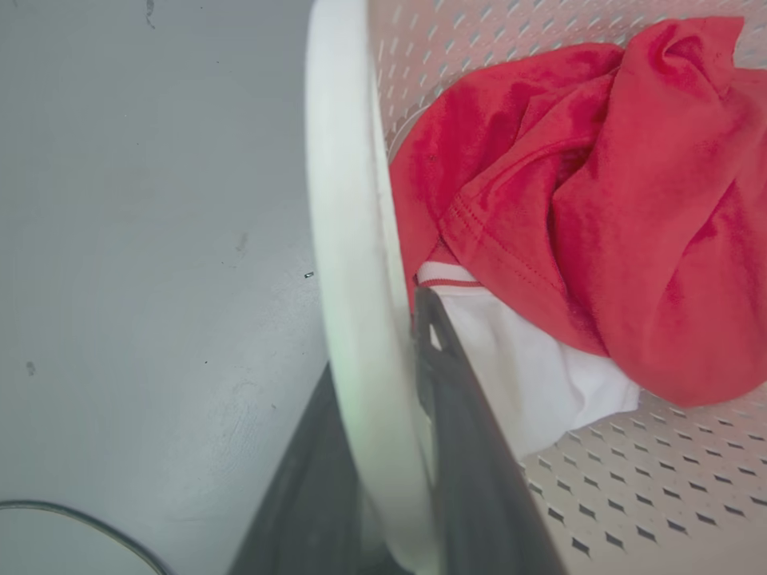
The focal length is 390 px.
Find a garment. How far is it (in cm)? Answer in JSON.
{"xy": [590, 184], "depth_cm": 16.2}
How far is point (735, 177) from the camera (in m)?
0.166
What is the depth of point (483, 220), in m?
0.181
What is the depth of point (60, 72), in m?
0.200
